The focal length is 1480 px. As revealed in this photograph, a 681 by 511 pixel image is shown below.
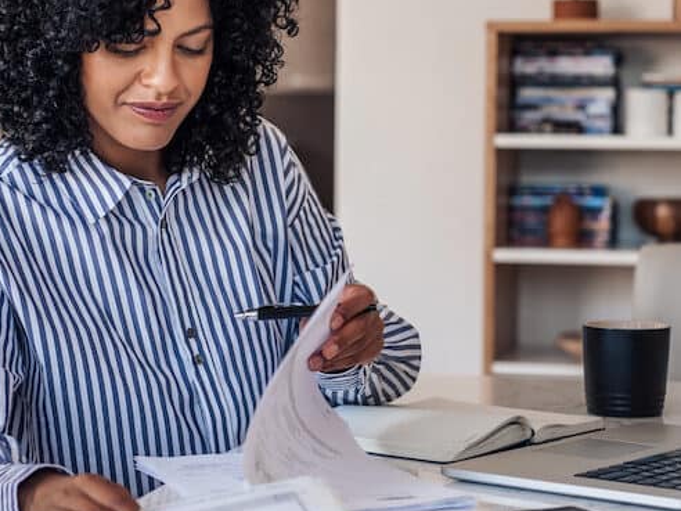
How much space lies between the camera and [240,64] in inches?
62.4

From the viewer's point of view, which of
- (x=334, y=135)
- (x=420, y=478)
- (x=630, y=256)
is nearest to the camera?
(x=420, y=478)

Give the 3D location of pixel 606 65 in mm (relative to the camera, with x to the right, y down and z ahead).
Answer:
(568, -404, 3147)

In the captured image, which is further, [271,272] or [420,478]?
[271,272]

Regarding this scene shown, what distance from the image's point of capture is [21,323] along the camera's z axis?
1312mm

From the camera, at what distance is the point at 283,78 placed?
4.55m

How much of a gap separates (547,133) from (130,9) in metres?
1.90

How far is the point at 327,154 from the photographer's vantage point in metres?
4.50

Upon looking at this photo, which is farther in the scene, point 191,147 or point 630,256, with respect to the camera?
point 630,256

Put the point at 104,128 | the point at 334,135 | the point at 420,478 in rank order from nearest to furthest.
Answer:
the point at 420,478
the point at 104,128
the point at 334,135

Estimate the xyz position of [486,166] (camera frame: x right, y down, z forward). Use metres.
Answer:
(0.31, -0.19, 3.12)

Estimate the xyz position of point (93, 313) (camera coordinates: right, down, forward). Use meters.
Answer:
(-0.23, 0.05, 1.37)

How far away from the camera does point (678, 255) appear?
2110 mm

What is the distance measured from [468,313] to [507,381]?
168 centimetres

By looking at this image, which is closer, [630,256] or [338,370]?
[338,370]

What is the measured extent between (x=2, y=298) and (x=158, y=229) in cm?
21

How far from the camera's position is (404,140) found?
350cm

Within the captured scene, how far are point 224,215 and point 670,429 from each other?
49 centimetres

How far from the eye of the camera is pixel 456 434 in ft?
4.30

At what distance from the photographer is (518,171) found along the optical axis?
11.2 feet

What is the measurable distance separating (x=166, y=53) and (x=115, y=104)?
7cm

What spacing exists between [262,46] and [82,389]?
0.45 meters

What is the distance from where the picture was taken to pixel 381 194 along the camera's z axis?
3512 millimetres
